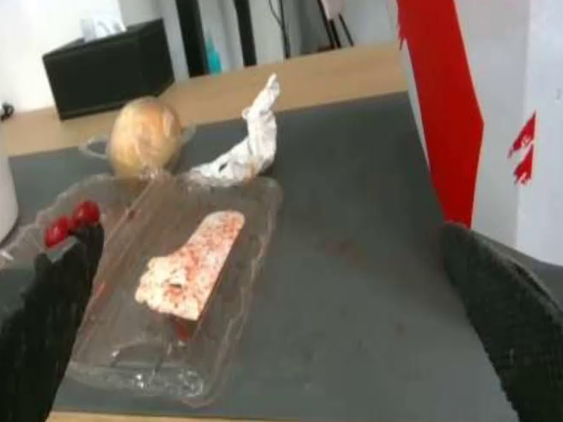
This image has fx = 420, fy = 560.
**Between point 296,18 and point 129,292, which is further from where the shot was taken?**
point 296,18

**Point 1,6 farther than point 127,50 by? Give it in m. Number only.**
0.126

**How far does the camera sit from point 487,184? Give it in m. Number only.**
0.206

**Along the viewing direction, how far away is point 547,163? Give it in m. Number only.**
0.187

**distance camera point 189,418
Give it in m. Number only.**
0.224

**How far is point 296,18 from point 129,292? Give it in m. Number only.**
2.314

